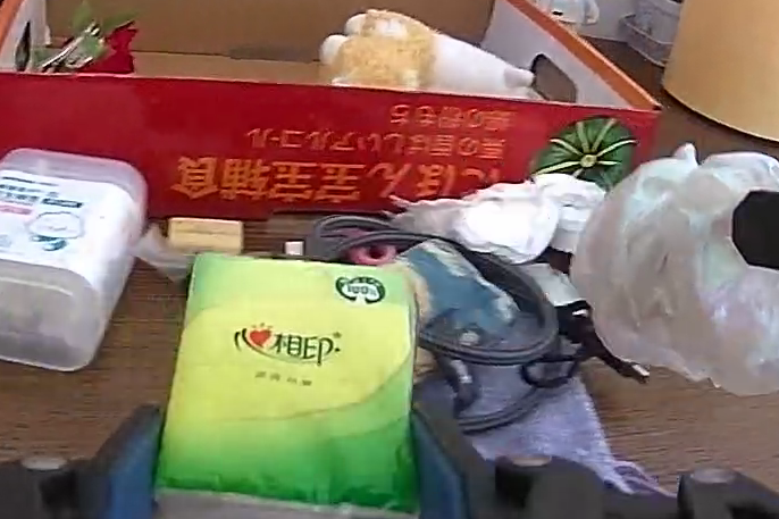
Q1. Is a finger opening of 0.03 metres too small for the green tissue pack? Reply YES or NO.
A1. YES

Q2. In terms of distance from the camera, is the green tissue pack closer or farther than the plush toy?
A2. closer

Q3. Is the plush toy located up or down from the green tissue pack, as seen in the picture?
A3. up

